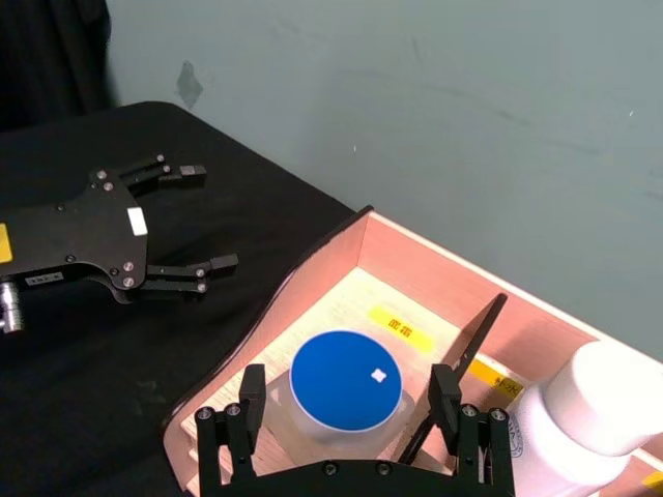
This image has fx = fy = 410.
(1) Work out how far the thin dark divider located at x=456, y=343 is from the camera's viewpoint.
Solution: 0.283 meters.
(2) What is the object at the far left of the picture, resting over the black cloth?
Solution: A black robotic gripper
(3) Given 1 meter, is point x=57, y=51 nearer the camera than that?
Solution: Yes.
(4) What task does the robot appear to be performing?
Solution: Picking or placing a container
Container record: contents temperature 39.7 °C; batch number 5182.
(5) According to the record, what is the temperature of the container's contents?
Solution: The temperature of the container's contents is 39.7 °C.
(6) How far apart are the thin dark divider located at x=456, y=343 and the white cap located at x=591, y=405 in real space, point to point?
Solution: 0.143 meters.
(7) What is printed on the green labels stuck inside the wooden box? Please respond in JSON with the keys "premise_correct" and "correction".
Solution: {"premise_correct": false, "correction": "The labels inside the box are yellow, not green; they bear dark printed characters."}
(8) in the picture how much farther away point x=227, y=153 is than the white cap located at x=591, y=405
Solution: 0.459 meters.
